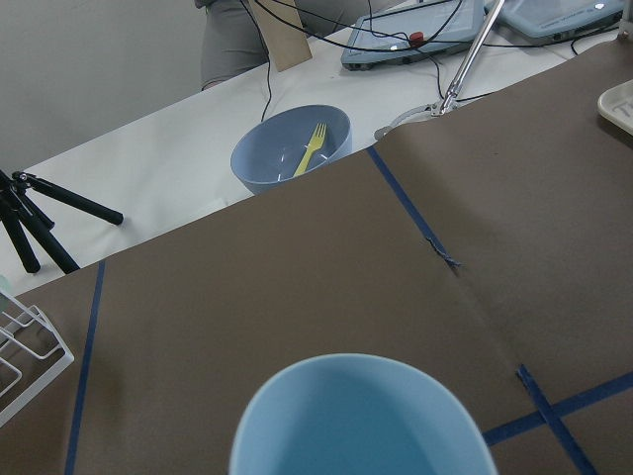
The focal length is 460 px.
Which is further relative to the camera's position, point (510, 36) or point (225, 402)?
point (510, 36)

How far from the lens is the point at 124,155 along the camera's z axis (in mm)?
1074

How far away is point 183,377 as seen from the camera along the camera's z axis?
454mm

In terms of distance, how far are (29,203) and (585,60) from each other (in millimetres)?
829

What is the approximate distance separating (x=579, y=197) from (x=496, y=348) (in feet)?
0.62

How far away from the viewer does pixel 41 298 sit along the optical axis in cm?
61.5

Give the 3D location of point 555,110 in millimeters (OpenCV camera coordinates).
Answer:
(286, -156, 552)

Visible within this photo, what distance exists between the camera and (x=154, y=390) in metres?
0.45

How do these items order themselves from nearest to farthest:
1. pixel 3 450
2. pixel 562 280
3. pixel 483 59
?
pixel 562 280 → pixel 3 450 → pixel 483 59

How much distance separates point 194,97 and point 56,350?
2.675 feet

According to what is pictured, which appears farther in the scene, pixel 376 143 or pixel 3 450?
pixel 376 143

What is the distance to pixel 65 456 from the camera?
1.421ft

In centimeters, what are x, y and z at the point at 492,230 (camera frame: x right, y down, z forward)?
(17.4, -1.0, 45.9)

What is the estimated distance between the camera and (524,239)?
0.44 metres

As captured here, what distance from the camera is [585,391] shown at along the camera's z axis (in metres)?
0.33

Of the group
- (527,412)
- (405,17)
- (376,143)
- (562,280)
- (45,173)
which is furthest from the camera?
(45,173)

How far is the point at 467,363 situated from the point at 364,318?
0.10 meters

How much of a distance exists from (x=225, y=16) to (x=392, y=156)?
3.217ft

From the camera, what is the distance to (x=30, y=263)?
0.82m

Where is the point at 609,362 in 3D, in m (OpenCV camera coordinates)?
(0.218, 0.091, 0.340)

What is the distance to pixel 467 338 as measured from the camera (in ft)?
1.27

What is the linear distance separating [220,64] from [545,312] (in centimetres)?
116.0
